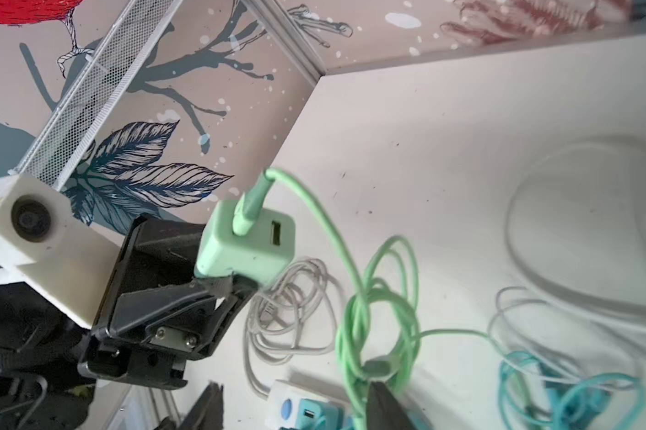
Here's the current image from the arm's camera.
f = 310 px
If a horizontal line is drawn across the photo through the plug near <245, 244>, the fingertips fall below it.
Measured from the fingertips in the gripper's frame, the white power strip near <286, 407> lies 0.008 m left, 0.269 m down and 0.175 m forward.
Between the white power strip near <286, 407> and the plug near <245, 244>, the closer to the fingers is the plug.
